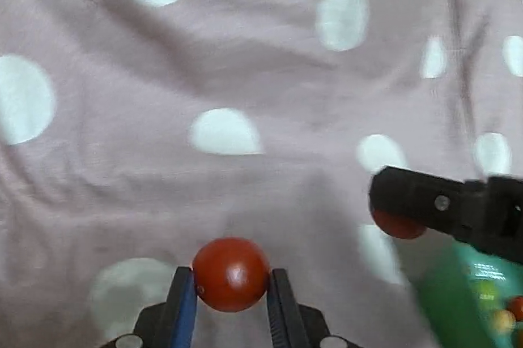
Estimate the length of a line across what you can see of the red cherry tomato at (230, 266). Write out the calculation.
True size ≈ 3.0 cm
Edge pixels: (223, 238), (241, 311)
Size in pixels = √((241 - 223)² + (311 - 238)²) = 75 px
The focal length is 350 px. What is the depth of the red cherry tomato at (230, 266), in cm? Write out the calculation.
Distance from the camera = focal length · true size / size in pixels = 350 · 3.0 / 75 = 14.0 cm
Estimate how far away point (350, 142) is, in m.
0.399
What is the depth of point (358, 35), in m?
0.341
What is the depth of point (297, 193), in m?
0.295
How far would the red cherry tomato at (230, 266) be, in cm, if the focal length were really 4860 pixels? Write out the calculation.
Distance from the camera = focal length · true size / size in pixels = 4860 · 3.0 / 75 = 194.4 cm
